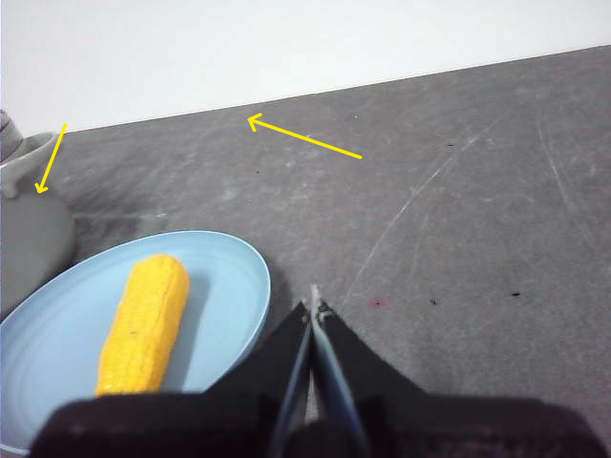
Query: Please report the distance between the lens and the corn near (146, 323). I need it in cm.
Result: 26.7 cm
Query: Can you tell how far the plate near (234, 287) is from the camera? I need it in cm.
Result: 33.3 cm
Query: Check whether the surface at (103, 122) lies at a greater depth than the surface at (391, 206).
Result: yes
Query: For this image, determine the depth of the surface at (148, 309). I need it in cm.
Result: 27.7 cm
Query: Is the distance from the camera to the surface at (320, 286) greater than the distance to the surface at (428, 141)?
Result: no
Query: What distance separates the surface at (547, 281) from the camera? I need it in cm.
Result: 28.6 cm
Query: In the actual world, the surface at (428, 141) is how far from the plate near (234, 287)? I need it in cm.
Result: 29.3 cm
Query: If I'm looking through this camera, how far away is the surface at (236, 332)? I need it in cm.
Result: 29.4 cm
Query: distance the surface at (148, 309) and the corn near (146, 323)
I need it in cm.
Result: 1.2 cm
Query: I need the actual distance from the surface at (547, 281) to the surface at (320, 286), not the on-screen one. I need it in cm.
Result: 15.4 cm
